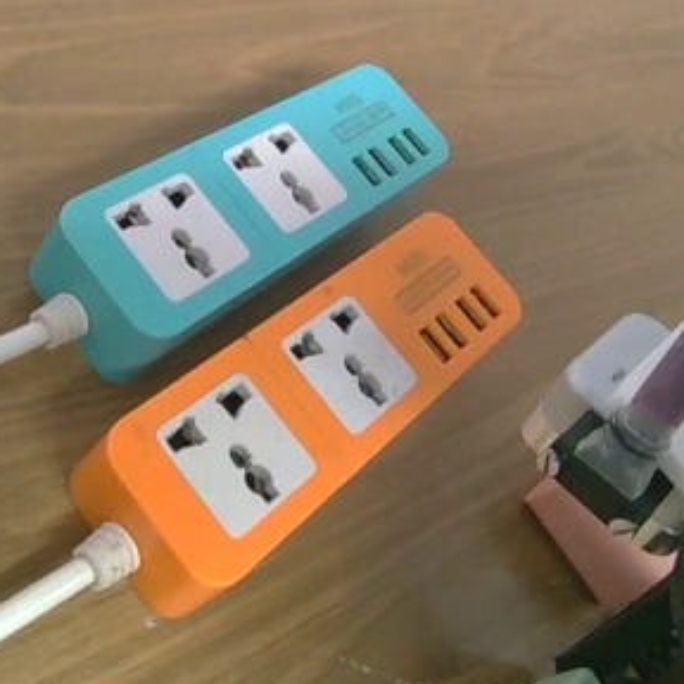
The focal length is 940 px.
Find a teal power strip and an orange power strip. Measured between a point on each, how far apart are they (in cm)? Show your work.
Teal power strip: at (165, 245), depth ≈ 26.6 cm
Orange power strip: at (212, 471), depth ≈ 23.5 cm
Difference across the image ≈ 5.8 cm
Depth difference = 26.6 - 23.5 = 3.1 cm
Distance = √(difference across the image² + depth difference²) = √(5.8² + 3.1²) = 6.6 cm
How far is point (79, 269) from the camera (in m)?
0.255
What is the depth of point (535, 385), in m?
0.347
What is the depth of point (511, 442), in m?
0.326
